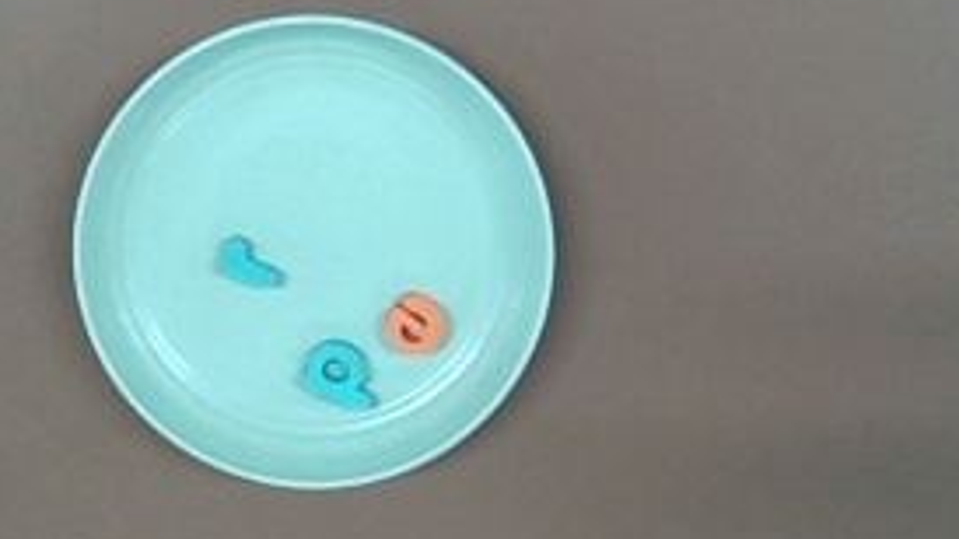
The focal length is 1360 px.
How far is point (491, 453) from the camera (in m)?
0.60
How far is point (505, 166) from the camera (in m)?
0.56
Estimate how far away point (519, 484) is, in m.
0.60
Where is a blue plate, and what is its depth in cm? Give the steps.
Pixel: (316, 218)
Edges: (75, 253), (551, 253)
Span in pixels = 551 - 75 = 476 px
Physical span ≈ 19.8 cm
Depth = focal length · physical span / span in pixels = 1360 · 19.8 / 476 = 56.6 cm
